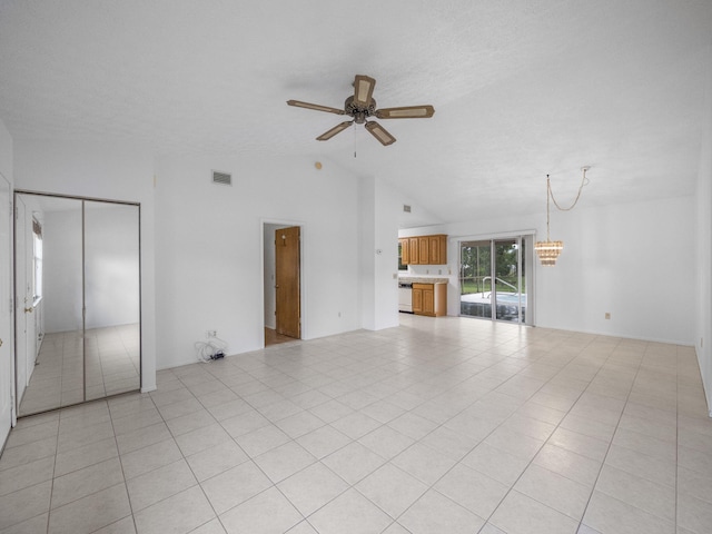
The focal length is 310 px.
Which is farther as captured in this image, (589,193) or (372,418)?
(589,193)

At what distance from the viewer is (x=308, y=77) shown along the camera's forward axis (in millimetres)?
2785

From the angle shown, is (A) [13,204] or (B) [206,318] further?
(B) [206,318]

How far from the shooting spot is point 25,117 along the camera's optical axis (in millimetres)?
2492

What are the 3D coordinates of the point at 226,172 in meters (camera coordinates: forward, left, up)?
(4.72, 1.95, 1.42)

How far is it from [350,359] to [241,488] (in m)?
2.74

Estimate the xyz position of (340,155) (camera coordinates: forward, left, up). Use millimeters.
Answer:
(5934, 285, 2121)

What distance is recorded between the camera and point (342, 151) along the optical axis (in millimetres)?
5809

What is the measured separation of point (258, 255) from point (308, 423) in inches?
118

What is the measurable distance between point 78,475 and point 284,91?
340 cm

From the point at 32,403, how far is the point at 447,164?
6190 mm

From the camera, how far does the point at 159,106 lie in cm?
276

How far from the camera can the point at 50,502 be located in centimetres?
186

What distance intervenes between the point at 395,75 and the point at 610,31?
5.69ft

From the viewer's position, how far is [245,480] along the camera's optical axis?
205cm

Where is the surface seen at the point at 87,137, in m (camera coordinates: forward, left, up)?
(3.02, 2.59, 1.25)

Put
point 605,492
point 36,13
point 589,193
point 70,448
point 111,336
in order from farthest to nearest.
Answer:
point 589,193
point 111,336
point 70,448
point 605,492
point 36,13

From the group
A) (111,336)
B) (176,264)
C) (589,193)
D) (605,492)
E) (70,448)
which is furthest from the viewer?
(589,193)

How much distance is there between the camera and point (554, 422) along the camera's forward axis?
110 inches

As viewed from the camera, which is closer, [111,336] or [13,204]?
[13,204]

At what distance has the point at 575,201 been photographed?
608 centimetres

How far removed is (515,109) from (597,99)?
83 cm

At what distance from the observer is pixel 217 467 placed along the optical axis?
7.15 ft
